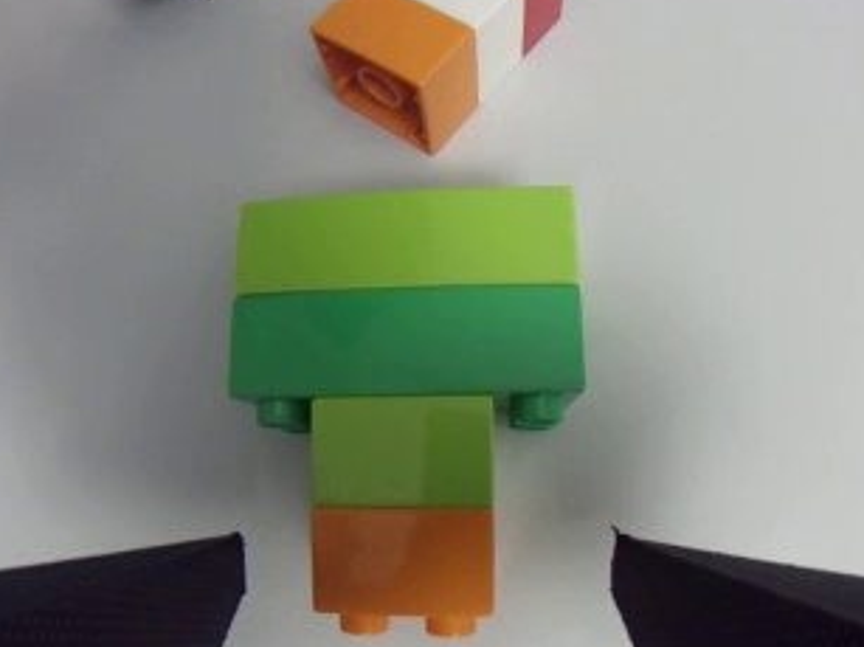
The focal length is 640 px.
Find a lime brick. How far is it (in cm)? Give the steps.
Pixel: (401, 448)
Endpoints: (313, 451), (491, 451)
Size in the image = 491 − 313 = 178 px
Real size ≈ 3.0 cm
Distance = focal length × real size / size in the image = 640 × 3.0 / 178 = 10.8 cm
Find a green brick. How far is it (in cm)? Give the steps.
Pixel: (477, 234)
Endpoints: (238, 245), (573, 233)
Size in the image = √((573 − 238)² + (245 − 233)²) = 335 px
Real size ≈ 6.2 cm
Distance = focal length × real size / size in the image = 640 × 6.2 / 335 = 11.8 cm
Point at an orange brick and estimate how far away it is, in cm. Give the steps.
Pixel: (401, 558)
Endpoints: (312, 569), (489, 572)
Size in the image = √((489 − 312)² + (572 − 569)²) = 177 px
Real size ≈ 3.0 cm
Distance = focal length × real size / size in the image = 640 × 3.0 / 177 = 10.8 cm
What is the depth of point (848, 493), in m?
0.13
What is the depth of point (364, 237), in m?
0.11
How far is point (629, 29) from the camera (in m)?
0.15
